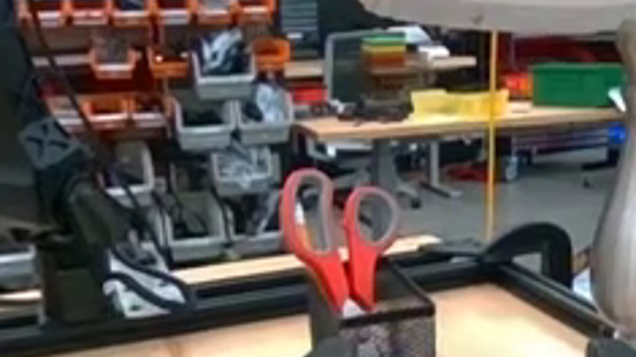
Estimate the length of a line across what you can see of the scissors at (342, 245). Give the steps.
Actual size ≈ 6.1 cm
Opposite edges: (282, 228), (379, 256)
Apparent size = √((379 − 282)² + (256 − 228)²) = 101 px
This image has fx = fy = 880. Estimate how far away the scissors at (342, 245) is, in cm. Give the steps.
Distance from the camera = focal length × actual size ÷ apparent size = 880 × 6.1 ÷ 101 = 53.1 cm
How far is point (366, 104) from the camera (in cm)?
265.5
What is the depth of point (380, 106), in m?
2.656
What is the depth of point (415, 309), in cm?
45.9
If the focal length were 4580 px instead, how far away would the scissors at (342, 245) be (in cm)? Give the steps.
Distance from the camera = focal length × actual size ÷ apparent size = 4580 × 6.1 ÷ 101 = 276.6 cm
